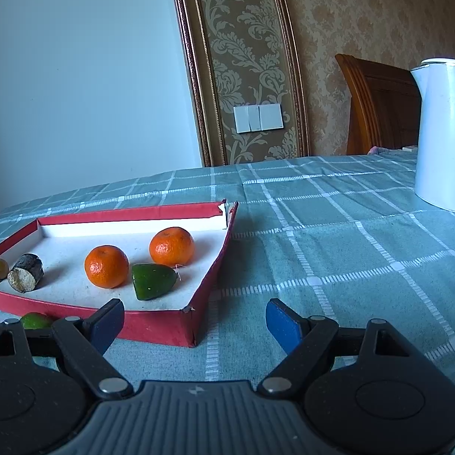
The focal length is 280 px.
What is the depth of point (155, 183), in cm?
61.4
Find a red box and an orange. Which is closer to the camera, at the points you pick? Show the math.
Red box: pixel (60, 239), depth ≈ 39.7 cm
Orange: pixel (106, 263), depth ≈ 25.1 cm
Depths: 25.1 < 39.7
Closer: orange
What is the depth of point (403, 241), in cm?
25.2
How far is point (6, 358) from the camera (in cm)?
5.7
